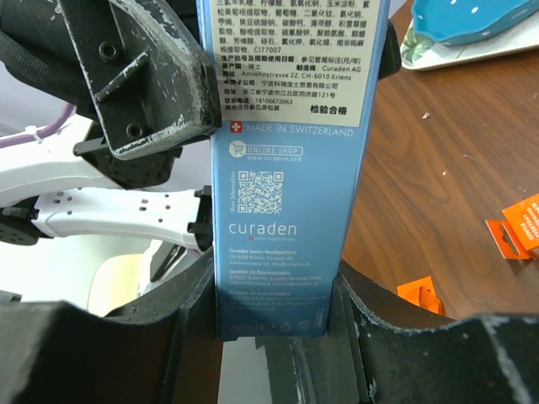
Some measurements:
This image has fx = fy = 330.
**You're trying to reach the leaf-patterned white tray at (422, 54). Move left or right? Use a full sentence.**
In this image, the leaf-patterned white tray sits on the gripper's right.

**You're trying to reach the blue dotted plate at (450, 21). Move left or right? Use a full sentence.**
In this image, the blue dotted plate sits on the gripper's right.

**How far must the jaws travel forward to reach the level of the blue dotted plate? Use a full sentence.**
Along the tool axis, the blue dotted plate sits beyond the tool tip by 0.347m.

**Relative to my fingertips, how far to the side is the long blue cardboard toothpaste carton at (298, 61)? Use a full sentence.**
For the fingers to line up with the long blue cardboard toothpaste carton, the hand should shift 0.006m right.

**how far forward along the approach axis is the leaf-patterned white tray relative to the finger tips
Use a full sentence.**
The forward distance from the fingertips along the approach axis to the leaf-patterned white tray is 0.345m.

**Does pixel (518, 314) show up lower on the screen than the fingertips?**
Yes.

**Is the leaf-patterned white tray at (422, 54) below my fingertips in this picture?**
No.

